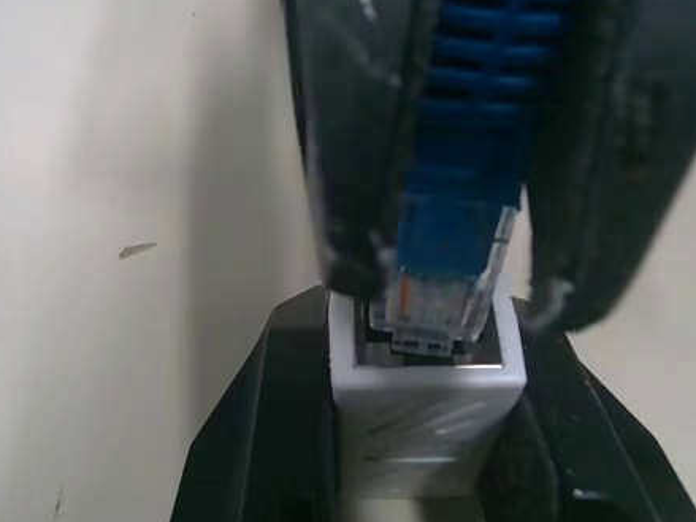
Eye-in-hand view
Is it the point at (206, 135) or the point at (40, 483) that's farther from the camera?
point at (206, 135)
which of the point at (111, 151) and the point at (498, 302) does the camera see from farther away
point at (111, 151)
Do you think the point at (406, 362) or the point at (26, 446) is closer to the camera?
point at (406, 362)
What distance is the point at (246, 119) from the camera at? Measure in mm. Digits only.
146
